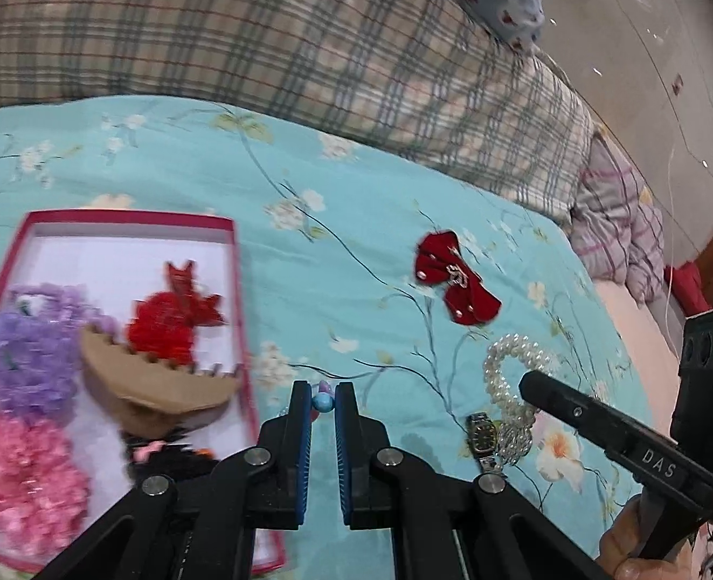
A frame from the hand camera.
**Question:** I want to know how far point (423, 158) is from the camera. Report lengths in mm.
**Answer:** 549 mm

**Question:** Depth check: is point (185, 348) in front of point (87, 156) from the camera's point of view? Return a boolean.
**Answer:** true

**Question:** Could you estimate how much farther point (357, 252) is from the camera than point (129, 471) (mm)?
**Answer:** 227 mm

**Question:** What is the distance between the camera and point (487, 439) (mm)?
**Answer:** 272 mm

